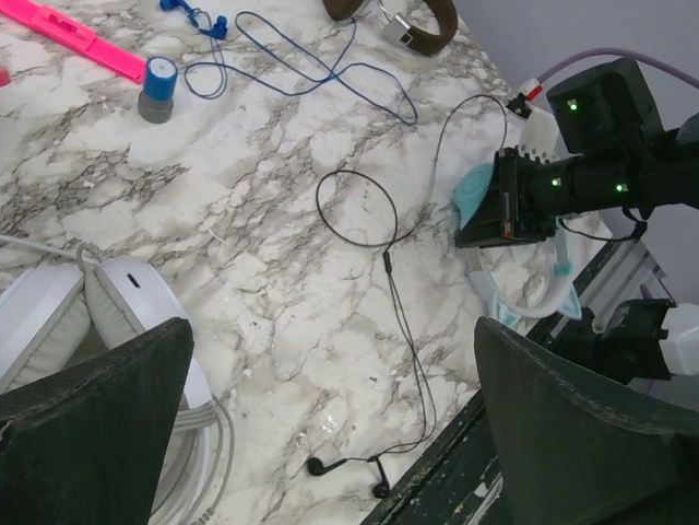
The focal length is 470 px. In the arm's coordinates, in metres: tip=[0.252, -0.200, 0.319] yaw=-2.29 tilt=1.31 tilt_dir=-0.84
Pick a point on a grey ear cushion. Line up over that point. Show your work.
Grey ear cushion: at (56, 349)
Where the gripper would land: (198, 412)
Offset right in the image ≈ -0.097 m
Offset up in the image ≈ 0.028 m
Image right, in the arm's axes = (cos(yaw), sin(yaw)) = (cos(-2.29), sin(-2.29)) = (-0.659, -0.752)
Image up, in the arm's axes = (-sin(yaw), cos(yaw)) = (0.752, -0.659)
Move = offset right × image right + offset up × image up = -0.097 × (-0.659, -0.752) + 0.028 × (0.752, -0.659) = (0.085, 0.054) m
Target = tip + move = (0.252, -0.200) + (0.085, 0.054) = (0.337, -0.146) m
Distance to move = √(0.085² + 0.054²) = 0.101 m
Lined up to begin with (within 0.02 m)? 0.101 ≥ 0.02, so no
